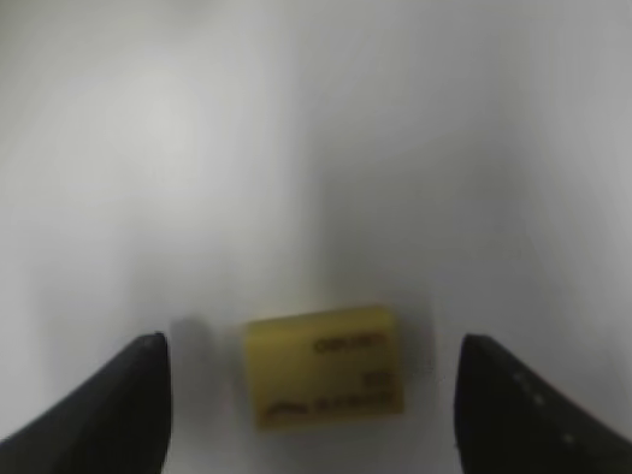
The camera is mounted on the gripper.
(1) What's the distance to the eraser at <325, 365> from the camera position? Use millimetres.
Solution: 124 mm
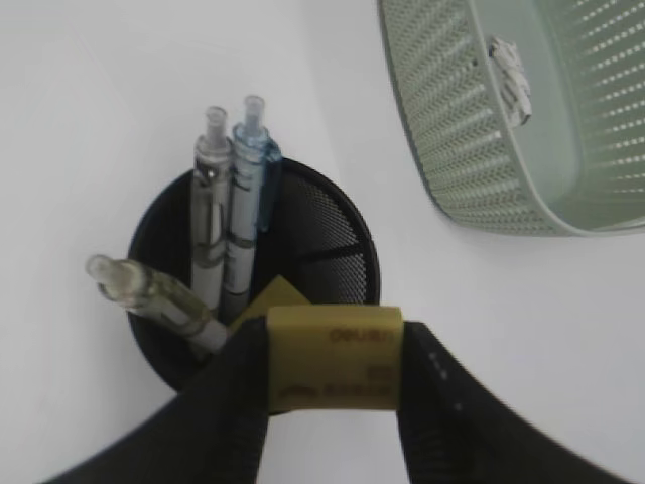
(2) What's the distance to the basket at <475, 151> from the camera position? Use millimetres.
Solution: 237 mm
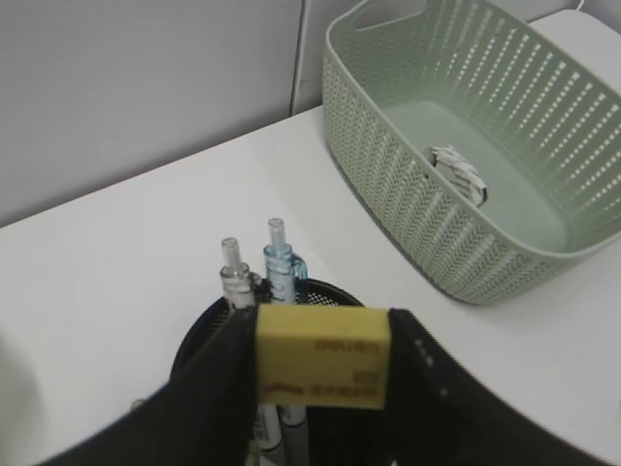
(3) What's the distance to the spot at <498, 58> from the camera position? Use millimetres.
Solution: 356 mm
